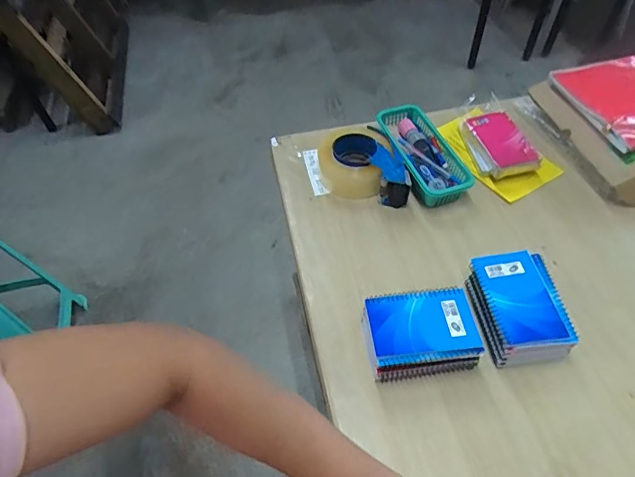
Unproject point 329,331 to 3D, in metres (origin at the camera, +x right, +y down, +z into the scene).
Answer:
(0.017, 0.127, 0.616)

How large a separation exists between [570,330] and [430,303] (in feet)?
0.569

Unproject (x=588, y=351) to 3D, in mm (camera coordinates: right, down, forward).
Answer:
(360, 150, 597)

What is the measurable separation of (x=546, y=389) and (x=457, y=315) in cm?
14.3

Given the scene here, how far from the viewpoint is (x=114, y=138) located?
8.625 feet

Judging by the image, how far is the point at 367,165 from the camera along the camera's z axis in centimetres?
76.5

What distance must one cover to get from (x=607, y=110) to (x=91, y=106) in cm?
242.2

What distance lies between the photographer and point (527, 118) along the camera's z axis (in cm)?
90.3

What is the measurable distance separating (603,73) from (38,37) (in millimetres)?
2122

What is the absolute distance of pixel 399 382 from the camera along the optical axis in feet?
1.886

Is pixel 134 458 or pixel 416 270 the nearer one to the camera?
pixel 416 270

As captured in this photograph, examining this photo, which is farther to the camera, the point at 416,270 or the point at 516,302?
the point at 416,270

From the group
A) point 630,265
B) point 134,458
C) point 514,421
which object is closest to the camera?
point 514,421

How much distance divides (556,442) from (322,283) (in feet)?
1.154

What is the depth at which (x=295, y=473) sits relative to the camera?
0.357m

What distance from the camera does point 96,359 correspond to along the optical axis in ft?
0.894

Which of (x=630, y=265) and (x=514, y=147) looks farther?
(x=514, y=147)

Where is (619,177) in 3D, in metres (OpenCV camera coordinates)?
(0.504, -0.101, 0.749)

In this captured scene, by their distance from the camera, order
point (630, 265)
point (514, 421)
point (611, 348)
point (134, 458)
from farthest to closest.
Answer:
point (134, 458) → point (630, 265) → point (611, 348) → point (514, 421)

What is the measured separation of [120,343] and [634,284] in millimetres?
699

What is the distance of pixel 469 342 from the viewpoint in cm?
54.9

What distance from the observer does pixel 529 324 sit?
561mm

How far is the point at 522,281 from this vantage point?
0.606 meters
